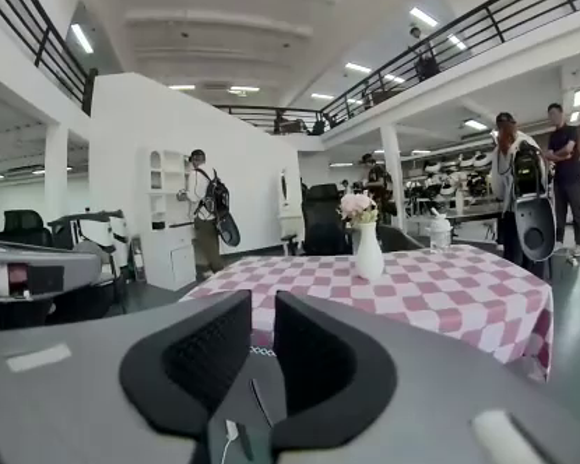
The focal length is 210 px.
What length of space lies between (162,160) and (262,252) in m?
2.437

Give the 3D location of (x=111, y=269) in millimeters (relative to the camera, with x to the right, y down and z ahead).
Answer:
(-1884, 479, 1827)

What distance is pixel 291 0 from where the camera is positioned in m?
3.208

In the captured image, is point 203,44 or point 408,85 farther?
point 203,44

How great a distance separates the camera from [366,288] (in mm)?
695

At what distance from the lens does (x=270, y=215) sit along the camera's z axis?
3941 mm

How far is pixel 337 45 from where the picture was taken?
4.019 meters

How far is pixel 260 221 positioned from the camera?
12.774 ft

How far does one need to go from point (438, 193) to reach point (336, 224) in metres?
2.859

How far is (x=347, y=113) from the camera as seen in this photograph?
16.049 feet

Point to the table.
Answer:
(452, 287)

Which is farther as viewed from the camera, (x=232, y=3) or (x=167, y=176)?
(x=232, y=3)

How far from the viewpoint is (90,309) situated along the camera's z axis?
1.051 m

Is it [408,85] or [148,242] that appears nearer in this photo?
[148,242]

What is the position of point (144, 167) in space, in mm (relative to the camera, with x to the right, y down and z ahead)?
(-1941, -814, 2328)

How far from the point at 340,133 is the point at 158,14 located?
5.411m

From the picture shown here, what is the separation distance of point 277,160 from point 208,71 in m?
4.074

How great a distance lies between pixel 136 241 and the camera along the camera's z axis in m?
2.642
